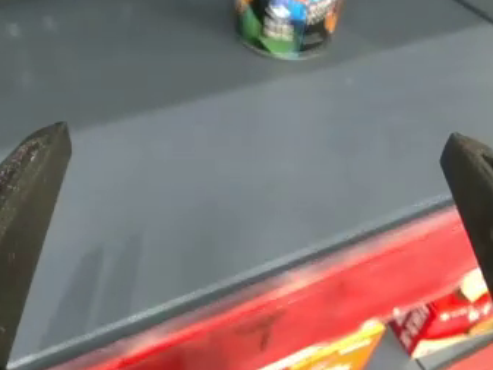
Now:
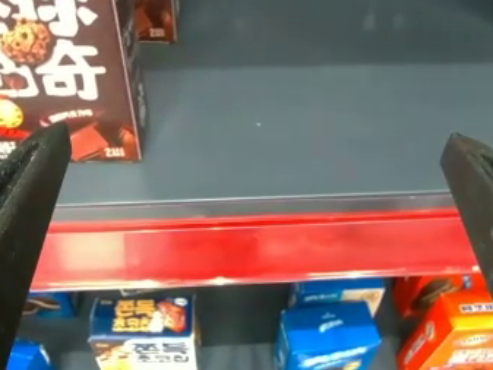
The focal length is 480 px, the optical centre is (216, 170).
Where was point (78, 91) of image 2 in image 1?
out of view
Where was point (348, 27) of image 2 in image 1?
[53, 80]
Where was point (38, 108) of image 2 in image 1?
out of view
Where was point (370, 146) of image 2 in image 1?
[60, 262]
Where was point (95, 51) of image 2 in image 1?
out of view
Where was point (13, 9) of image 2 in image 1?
out of view
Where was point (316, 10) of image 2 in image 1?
[13, 65]
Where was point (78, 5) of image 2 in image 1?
out of view
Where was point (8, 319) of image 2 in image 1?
on the gripper
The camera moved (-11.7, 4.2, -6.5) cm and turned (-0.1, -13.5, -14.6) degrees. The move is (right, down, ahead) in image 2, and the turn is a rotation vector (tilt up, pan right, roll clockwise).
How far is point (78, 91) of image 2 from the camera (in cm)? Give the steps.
In image 1: out of view, so can't triangulate
Depth ≈ 23.9 cm
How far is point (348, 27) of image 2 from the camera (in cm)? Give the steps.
In image 1: (53, 80)
Lens distortion: small
With the camera's turn undone = (53, 80) rotated by (0.1, 13.5, 14.6) degrees = (197, 61)
Shift in x = 197 - 348 = -151 px
Pixels from centre = 197 - 216 = -19 px
Depth = (focal length * move right - pixels from centre * move ahead) / shift = (480 * (-11.7) - (-19) * (-6.5)) / (-151) = (-5616 - 123.5) / (-151) = -5739.5 / (-151) = 38.0 cm
